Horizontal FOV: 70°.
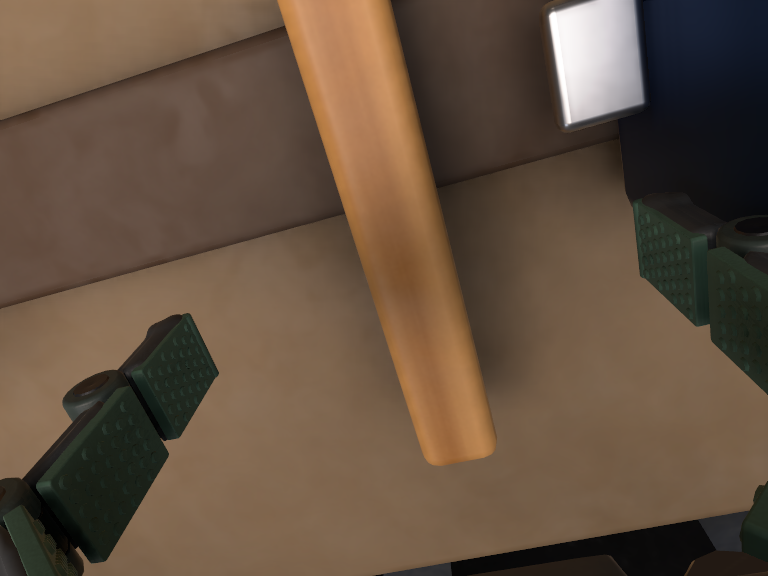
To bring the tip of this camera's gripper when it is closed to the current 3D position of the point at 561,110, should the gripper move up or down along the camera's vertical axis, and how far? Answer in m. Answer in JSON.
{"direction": "up", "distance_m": 0.059}

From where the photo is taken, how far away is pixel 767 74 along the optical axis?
11.4 cm

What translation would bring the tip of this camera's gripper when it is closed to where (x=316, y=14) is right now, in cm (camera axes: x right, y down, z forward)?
(-2.9, -8.9, 0.4)

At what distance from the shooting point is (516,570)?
0.051 meters

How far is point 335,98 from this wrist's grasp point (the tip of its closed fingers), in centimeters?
7.2

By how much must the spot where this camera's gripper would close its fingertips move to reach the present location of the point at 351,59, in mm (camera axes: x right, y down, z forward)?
(-18, -77, 9)

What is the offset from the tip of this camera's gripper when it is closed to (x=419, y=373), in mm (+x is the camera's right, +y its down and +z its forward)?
(8, 34, 60)

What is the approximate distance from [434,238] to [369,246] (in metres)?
0.025

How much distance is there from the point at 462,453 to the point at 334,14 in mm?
186

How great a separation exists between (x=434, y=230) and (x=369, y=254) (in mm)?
26

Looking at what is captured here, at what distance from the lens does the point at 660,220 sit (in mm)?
139

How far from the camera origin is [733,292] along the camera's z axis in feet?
0.364

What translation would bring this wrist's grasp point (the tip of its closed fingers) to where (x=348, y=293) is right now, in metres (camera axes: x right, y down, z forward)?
(-0.026, 0.001, 0.109)

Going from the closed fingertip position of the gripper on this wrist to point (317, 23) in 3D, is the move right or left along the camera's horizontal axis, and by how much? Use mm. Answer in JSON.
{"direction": "left", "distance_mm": 29}

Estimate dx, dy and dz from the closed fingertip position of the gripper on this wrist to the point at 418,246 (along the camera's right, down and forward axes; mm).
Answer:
(6, -18, 36)

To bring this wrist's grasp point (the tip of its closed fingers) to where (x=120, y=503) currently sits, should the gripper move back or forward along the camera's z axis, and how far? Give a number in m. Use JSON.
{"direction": "back", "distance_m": 0.043}

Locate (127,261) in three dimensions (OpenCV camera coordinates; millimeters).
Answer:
(-119, -12, 252)

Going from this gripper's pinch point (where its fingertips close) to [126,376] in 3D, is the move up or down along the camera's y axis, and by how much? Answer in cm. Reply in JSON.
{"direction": "down", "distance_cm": 2.2}

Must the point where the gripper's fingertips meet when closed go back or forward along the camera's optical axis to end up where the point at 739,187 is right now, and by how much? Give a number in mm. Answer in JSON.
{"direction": "back", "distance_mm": 34}

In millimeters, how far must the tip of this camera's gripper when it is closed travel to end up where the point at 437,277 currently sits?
44
